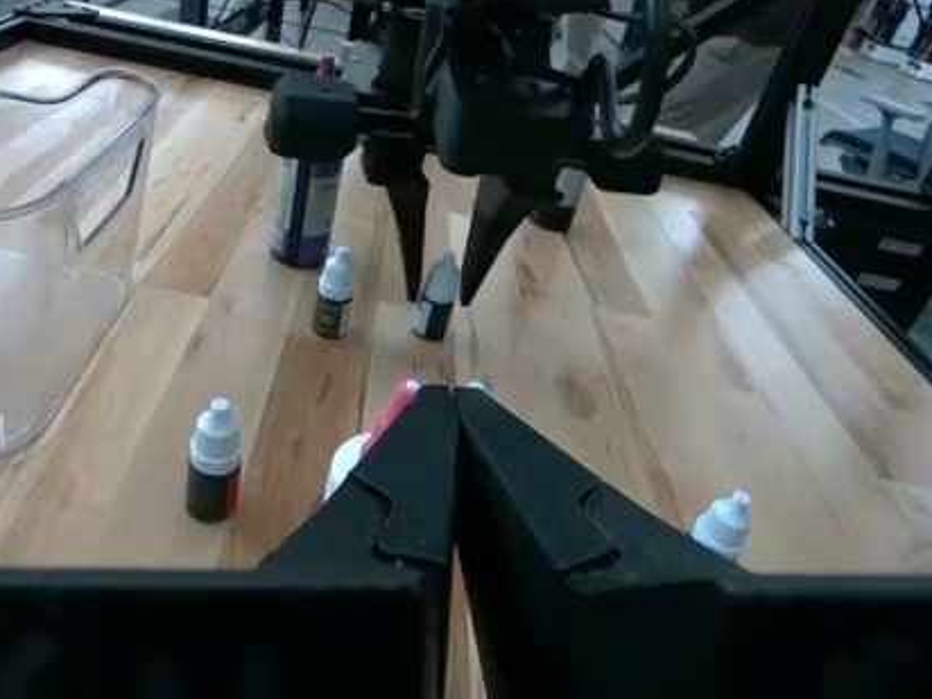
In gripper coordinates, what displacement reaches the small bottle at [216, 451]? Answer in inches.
2.8 in to the left; 3.1 in down; 4.7 in forward.
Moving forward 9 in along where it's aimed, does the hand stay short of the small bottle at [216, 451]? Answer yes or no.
no
